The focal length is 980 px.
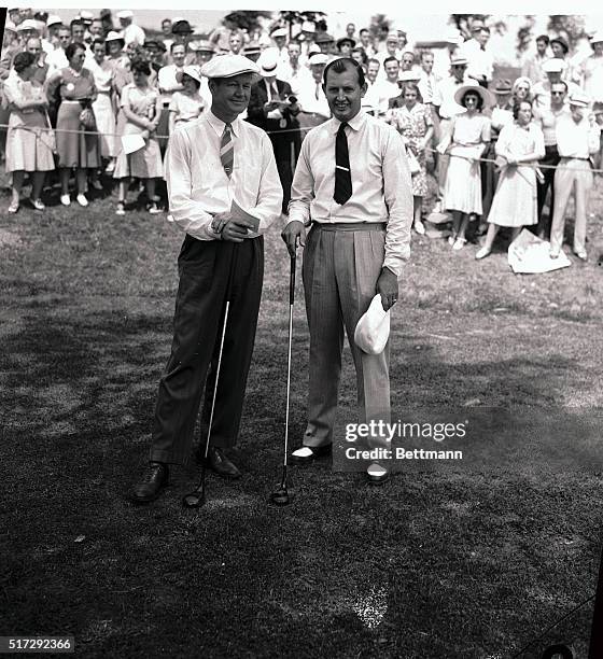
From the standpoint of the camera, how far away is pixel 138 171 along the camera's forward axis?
10.4m

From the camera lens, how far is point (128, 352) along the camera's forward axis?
22.4ft

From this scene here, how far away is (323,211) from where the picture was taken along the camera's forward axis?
4.61 m

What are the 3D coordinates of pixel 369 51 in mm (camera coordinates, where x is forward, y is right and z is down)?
(9977, 697, -2837)

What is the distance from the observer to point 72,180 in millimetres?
11336

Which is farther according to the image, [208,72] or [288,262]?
[288,262]

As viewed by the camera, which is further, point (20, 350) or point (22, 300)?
point (22, 300)

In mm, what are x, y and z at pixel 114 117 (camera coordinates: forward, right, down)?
(10711, -2045, -2316)

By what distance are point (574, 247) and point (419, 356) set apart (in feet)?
13.8

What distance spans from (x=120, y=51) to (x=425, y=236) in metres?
3.83

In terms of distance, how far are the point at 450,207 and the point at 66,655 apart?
7890mm

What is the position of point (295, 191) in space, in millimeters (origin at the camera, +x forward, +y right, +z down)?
(4754, -29, -672)

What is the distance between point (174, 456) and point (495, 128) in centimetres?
685

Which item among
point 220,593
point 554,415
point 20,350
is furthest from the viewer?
point 20,350

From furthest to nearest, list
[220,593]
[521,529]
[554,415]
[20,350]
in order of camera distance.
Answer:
[20,350], [554,415], [521,529], [220,593]

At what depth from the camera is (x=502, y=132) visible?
32.7 feet

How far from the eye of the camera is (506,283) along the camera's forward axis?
32.2 ft

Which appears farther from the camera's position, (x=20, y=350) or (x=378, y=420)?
(x=20, y=350)

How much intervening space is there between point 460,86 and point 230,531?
689 centimetres

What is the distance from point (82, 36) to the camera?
10.3 metres

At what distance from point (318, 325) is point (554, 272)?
19.4 feet

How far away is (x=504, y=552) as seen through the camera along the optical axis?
3852 mm

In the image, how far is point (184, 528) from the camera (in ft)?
13.1
